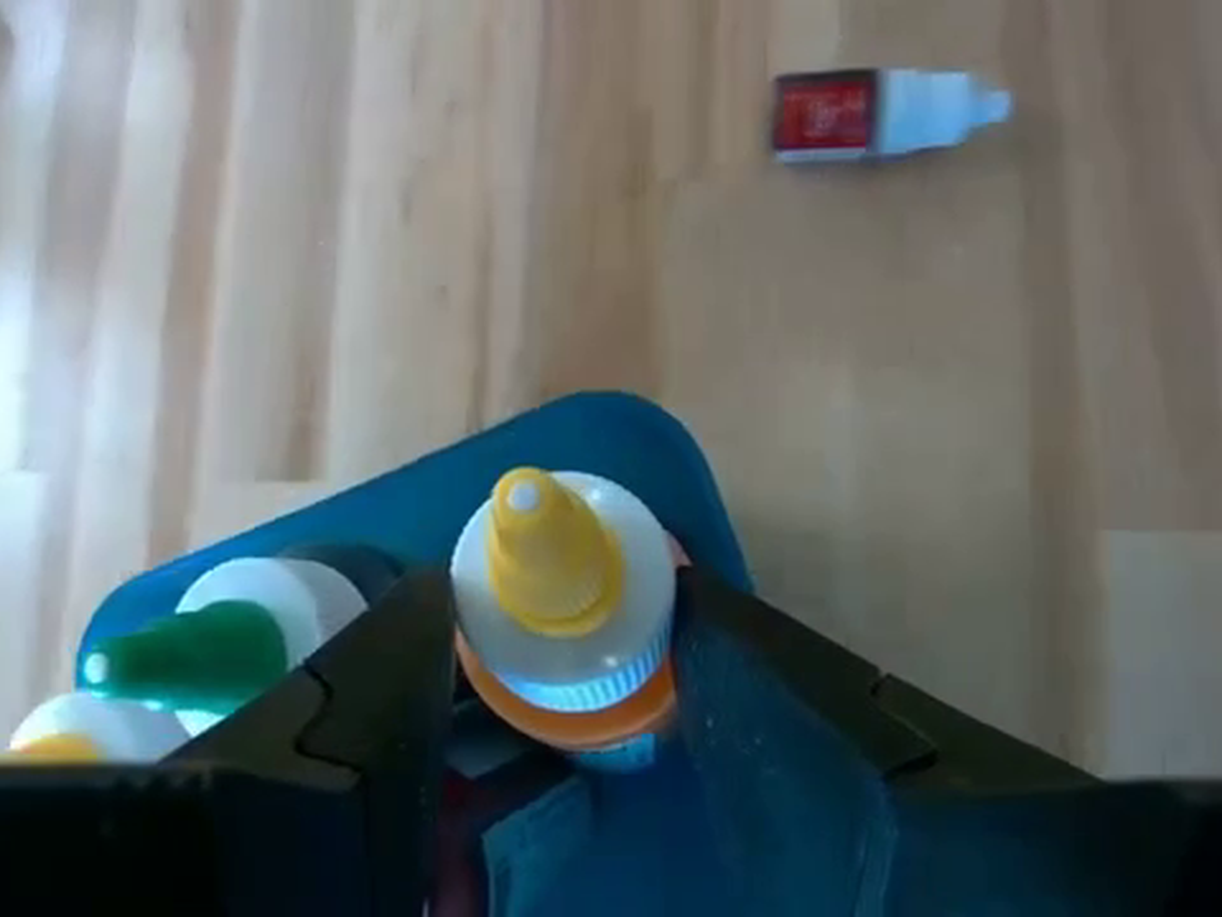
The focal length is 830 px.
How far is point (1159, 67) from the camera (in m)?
0.173
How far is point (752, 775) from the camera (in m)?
0.081
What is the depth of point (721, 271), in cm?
19.8
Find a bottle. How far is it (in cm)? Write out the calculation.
Location: (851, 113)
Endpoints: (889, 70), (893, 157)
Size in pixels = √((893 - 889)² + (157 - 70)²) = 87 px
True size ≈ 1.8 cm
Depth = focal length · true size / size in pixels = 830 · 1.8 / 87 = 17.2 cm
